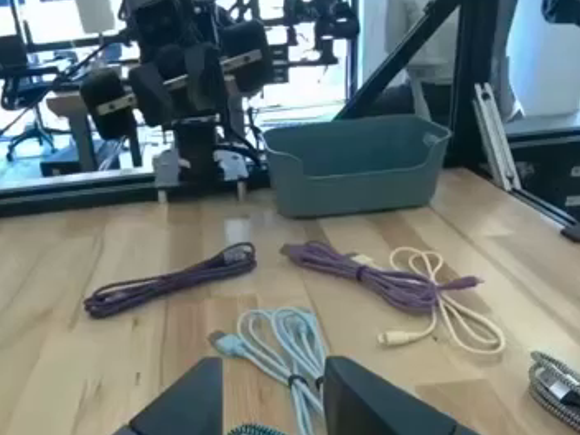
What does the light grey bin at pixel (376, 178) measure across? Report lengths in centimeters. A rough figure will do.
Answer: That'd be about 19 centimeters.
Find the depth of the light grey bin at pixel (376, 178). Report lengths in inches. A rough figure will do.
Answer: It's roughly 23 inches from the lens.
